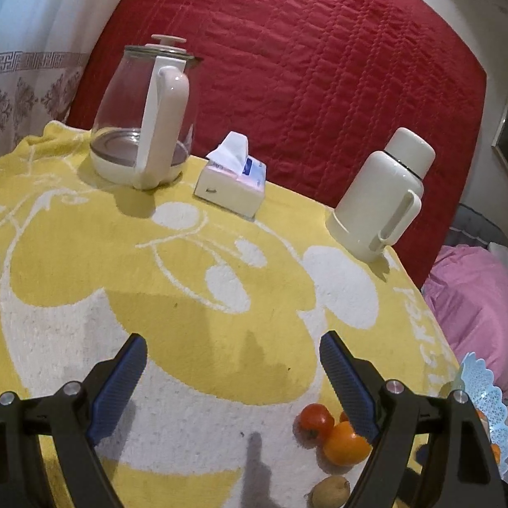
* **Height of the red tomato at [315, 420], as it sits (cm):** 2.4
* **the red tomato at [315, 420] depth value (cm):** 15.2
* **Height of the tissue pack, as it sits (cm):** 4.8
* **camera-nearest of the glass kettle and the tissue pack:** glass kettle
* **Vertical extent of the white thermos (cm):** 22.4
